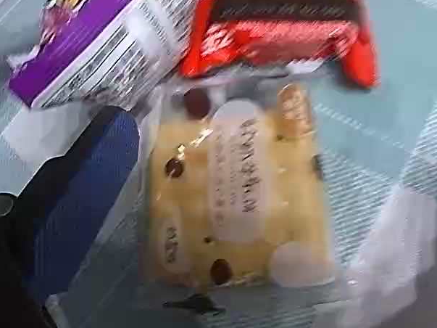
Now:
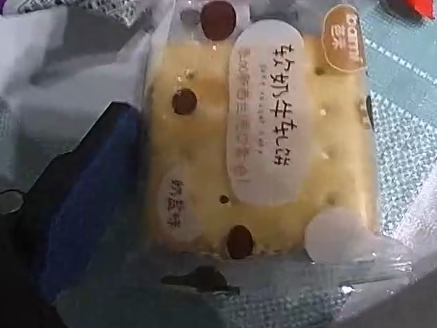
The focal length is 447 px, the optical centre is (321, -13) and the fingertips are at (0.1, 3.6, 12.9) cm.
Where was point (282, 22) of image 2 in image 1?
[248, 101]
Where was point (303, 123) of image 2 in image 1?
[266, 179]
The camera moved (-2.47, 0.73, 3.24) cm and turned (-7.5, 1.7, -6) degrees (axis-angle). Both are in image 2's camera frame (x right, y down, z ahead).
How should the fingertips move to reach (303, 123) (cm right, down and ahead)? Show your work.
Match in image 1: (266, 179)
Lens distortion: too large to triangulate
Depth: about 11.8 cm
Right of the camera = (x - centre x) * depth / focal length = (303 - 321) * 11.8 / 447 = -0.5 cm
Down from the camera = (y - centre y) * depth / focal length = (123 - (-13)) * 11.8 / 447 = 3.6 cm
Offset = (right, down, depth) - fingertips = (-0.5, 3.6, 11.8) - (0.1, 3.6, 12.9) = (-0.6, 0.0, -1.1) cm
Would the fingertips close on that exact spot? yes
